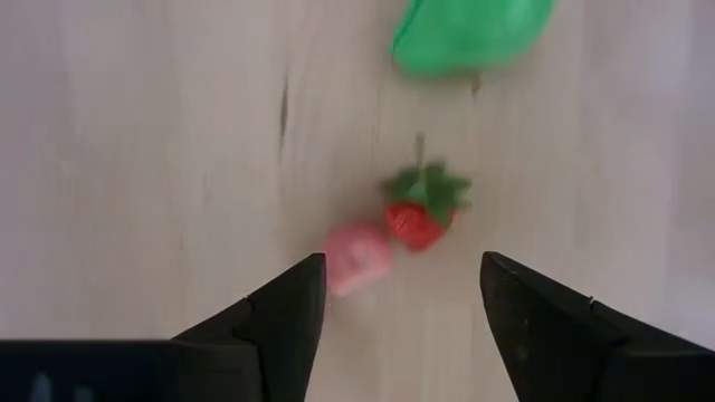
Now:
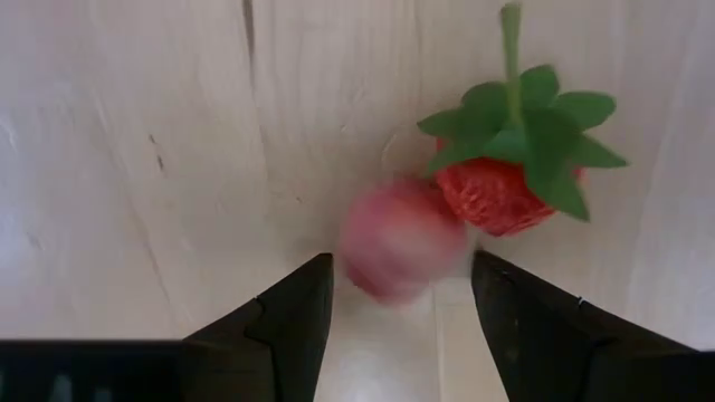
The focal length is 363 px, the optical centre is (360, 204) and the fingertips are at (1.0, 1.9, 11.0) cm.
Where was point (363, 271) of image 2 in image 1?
[339, 269]
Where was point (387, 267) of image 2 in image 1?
[351, 270]
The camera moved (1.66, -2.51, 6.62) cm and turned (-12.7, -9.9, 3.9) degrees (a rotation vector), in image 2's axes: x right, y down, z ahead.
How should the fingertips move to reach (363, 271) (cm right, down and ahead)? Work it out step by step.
In image 1: (339, 269)
Lens distortion: small
Without the rotation = (339, 269) rotated by (12.7, 9.9, -3.9) degrees = (404, 187)
Parallax in y = 187 - 271 = -84 px
Pixels from centre = 187 - 204 = -17 px
Depth = (focal length * move down - pixels from centre * move ahead) / parallax = (363 * (-2.51) - (-17) * 6.62) / (-84) = (-911.13 - (-112.54)) / (-84) = -798.59 / (-84) = 9.5 cm
Right of the camera = (x - centre x) * depth / focal length = (363 - 360) * 9.5 / 363 = 0.1 cm
Down from the camera = (y - centre y) * depth / focal length = (271 - 204) * 9.5 / 363 = 1.8 cm
From the fingertips = (right, down, depth) - fingertips = (0.1, 1.8, 9.5) - (1.0, 1.9, 11.0) = (-0.9, -0.1, -1.5) cm
Between the fingers? yes
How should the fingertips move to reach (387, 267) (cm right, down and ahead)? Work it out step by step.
In image 1: (351, 270)
Lens distortion: small
Without the rotation = (351, 270) rotated by (12.7, 9.9, -3.9) degrees = (416, 187)
Parallax in y = 187 - 267 = -80 px
Pixels from centre = 187 - 204 = -17 px
Depth = (focal length * move down - pixels from centre * move ahead) / parallax = (363 * (-2.51) - (-17) * 6.62) / (-80) = (-911.13 - (-112.54)) / (-80) = -798.59 / (-80) = 10.0 cm
Right of the camera = (x - centre x) * depth / focal length = (387 - 360) * 10.0 / 363 = 0.7 cm
Down from the camera = (y - centre y) * depth / focal length = (267 - 204) * 10.0 / 363 = 1.7 cm
From the fingertips = (right, down, depth) - fingertips = (0.7, 1.7, 10.0) - (1.0, 1.9, 11.0) = (-0.3, -0.2, -1.0) cm
Between the fingers? yes
